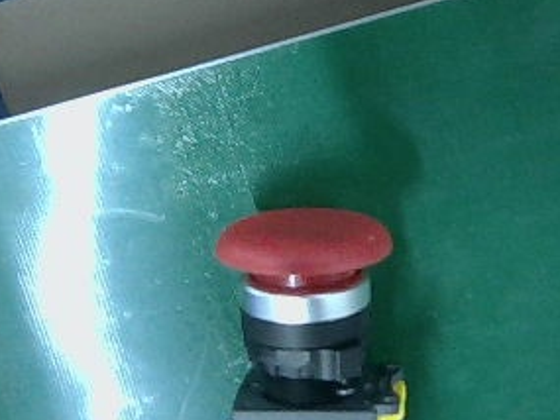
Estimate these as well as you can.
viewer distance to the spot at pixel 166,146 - 22.5 cm
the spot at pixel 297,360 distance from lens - 20.2 cm
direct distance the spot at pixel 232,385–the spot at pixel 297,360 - 3.7 cm
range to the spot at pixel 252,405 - 20.3 cm
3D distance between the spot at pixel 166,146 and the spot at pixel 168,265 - 3.0 cm
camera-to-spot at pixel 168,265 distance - 23.0 cm
